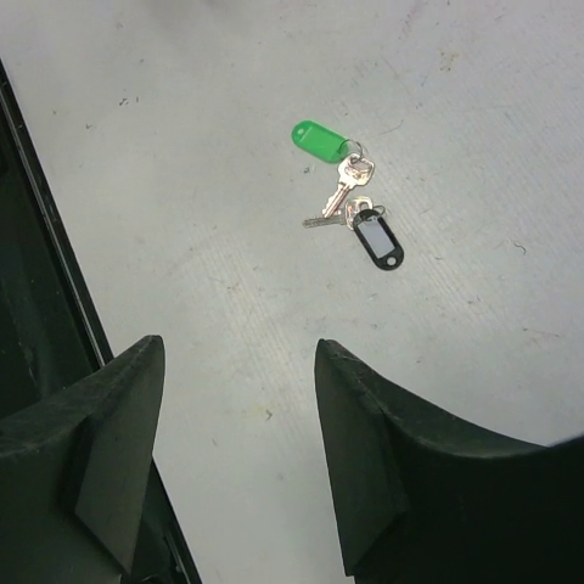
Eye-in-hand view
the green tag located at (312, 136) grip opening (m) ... 0.02
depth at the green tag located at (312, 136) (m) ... 0.38
